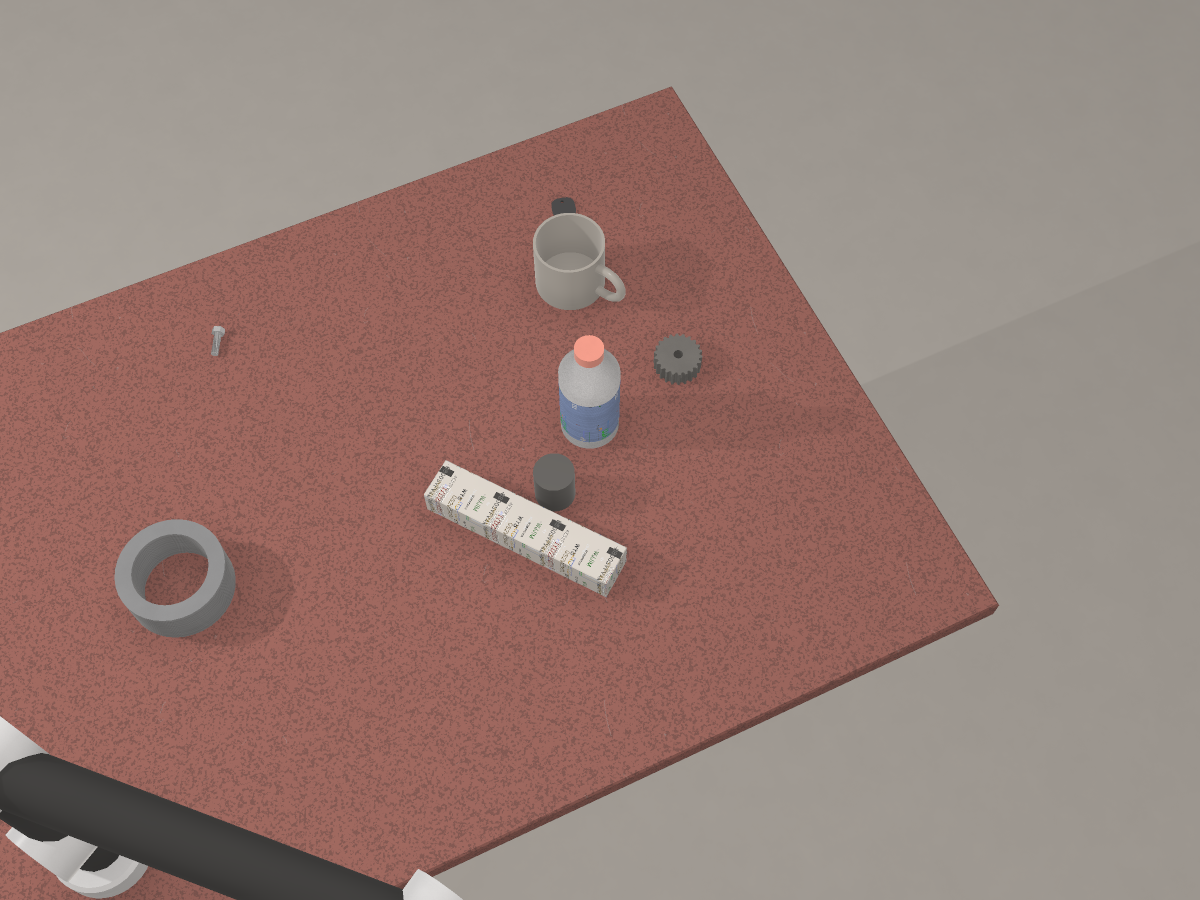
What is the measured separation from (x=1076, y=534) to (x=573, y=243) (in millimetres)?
1035

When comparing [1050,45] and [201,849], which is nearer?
[201,849]

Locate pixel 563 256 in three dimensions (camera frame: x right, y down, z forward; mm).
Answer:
(-42, -222, 1643)

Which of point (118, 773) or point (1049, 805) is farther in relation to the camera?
point (1049, 805)

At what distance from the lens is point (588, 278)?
61.75 inches

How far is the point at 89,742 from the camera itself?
1391 millimetres

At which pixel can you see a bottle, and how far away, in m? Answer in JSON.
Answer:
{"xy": [589, 394], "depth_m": 1.436}

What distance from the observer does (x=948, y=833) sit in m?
2.012

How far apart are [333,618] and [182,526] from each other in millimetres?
177

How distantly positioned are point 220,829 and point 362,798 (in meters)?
0.265

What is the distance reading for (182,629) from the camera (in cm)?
142.2

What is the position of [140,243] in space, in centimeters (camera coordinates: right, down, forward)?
(-79.0, -35.5, 246.3)

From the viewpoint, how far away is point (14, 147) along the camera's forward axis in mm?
2556

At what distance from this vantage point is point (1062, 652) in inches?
83.95

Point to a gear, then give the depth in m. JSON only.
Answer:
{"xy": [677, 359], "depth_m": 1.560}

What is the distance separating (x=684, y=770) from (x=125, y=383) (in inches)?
37.87

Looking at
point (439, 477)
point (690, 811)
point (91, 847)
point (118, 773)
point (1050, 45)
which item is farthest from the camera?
point (1050, 45)

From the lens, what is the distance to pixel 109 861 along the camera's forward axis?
4.255 ft

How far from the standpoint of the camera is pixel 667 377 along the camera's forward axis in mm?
1564
